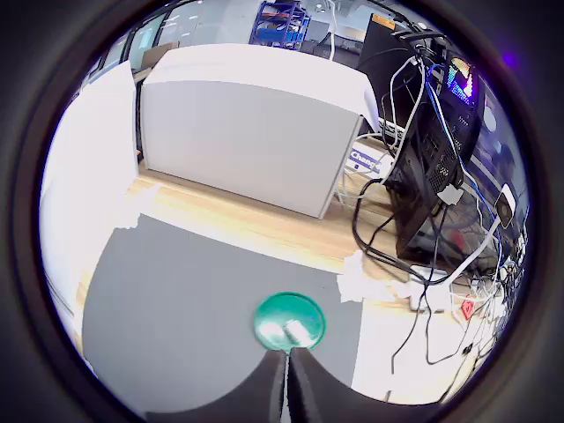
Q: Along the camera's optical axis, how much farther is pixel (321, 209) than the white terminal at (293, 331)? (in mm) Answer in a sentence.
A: In this image, pixel (321, 209) is behind the white terminal at (293, 331) by roughly 126 mm.
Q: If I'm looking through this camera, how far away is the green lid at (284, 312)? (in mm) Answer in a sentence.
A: The z-distance from the camera to the green lid at (284, 312) is 281 mm.
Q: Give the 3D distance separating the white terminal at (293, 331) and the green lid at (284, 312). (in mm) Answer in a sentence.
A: A straight line from the white terminal at (293, 331) to the green lid at (284, 312) would be 30 mm long.
